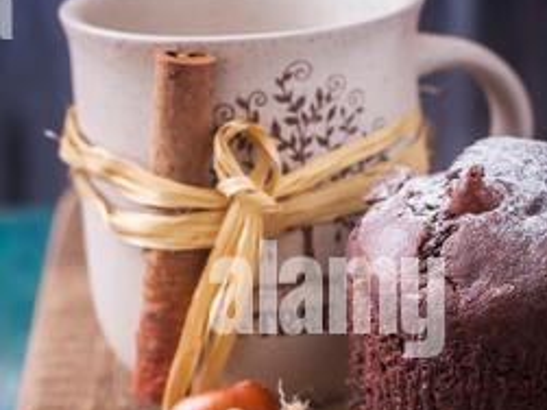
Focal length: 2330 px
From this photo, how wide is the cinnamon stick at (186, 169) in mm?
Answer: 14 mm.
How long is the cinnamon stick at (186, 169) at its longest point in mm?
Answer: 81 mm.
